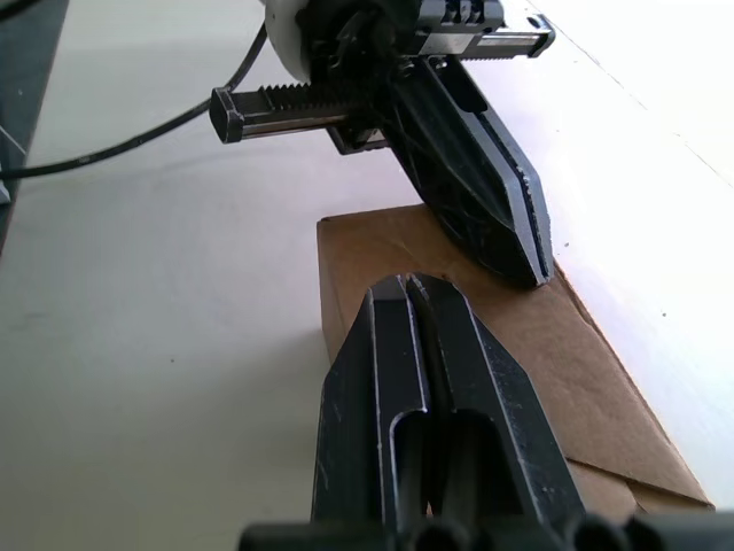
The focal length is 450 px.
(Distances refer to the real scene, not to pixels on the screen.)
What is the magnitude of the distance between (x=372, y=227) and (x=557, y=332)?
56mm

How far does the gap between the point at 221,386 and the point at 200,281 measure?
0.048 meters

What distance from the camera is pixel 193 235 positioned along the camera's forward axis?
7.67 inches

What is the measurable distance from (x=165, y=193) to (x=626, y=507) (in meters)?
0.210

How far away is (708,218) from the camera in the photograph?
221mm

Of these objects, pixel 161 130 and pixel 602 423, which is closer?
pixel 602 423

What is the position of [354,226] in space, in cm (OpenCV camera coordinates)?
(-0.4, -1.4, 13.0)

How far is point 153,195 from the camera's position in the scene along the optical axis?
0.689 feet

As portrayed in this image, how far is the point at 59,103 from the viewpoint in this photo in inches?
9.68

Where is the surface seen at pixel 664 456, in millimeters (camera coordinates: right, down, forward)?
(58, 36, 87)

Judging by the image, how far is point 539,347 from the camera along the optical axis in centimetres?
10.4

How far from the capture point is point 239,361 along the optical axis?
0.158 metres

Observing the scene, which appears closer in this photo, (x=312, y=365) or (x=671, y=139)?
(x=312, y=365)

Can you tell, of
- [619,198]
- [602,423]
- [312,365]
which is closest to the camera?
[602,423]

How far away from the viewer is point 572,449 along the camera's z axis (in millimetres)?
87

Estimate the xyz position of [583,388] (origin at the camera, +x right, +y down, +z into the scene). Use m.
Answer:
(0.047, 0.025, 0.097)

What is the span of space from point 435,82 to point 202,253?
4.69 inches

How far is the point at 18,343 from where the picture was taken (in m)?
0.162

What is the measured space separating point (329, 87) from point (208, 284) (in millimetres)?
92

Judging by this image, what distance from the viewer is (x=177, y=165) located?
22.2 cm

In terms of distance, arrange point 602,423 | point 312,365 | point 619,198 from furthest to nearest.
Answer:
point 619,198
point 312,365
point 602,423
